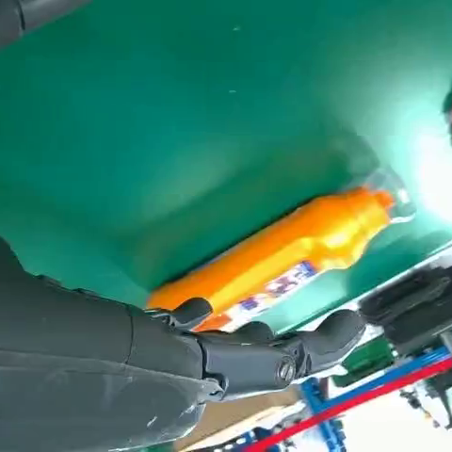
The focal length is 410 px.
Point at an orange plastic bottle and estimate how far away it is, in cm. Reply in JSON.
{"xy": [315, 240], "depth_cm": 38.6}
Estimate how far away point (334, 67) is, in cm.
28.9
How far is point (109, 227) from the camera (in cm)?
33.5
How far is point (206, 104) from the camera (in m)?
0.27
